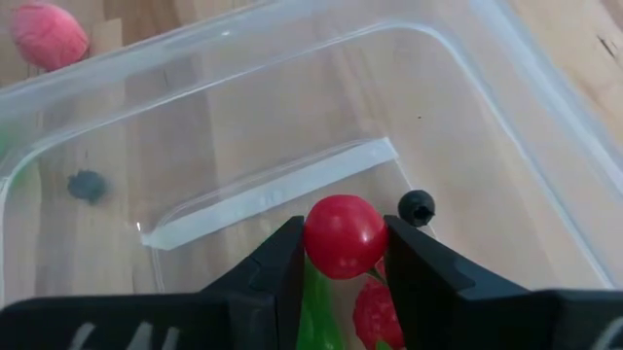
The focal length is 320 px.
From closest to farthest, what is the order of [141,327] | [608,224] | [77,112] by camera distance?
[141,327], [608,224], [77,112]

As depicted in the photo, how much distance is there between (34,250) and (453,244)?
0.625 ft

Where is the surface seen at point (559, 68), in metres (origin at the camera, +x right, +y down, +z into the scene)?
(0.127, -0.057, 0.165)

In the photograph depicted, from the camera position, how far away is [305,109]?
0.534ft

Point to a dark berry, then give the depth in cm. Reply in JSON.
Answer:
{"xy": [417, 207], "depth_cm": 13.2}

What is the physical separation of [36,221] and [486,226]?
21.0 cm

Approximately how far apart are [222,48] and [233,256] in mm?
115

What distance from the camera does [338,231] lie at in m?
0.09

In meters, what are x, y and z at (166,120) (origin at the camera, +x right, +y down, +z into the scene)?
(-0.079, -0.029, 0.164)

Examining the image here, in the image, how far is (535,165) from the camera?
14.8cm

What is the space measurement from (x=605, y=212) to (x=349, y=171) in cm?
11.4

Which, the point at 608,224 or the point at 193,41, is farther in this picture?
the point at 193,41

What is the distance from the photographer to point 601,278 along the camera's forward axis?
132 millimetres

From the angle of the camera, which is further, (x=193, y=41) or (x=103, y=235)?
(x=193, y=41)

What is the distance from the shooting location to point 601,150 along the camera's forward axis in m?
0.15

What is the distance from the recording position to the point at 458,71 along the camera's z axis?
0.17m

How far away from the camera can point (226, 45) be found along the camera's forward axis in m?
0.18

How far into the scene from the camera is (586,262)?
0.440 ft
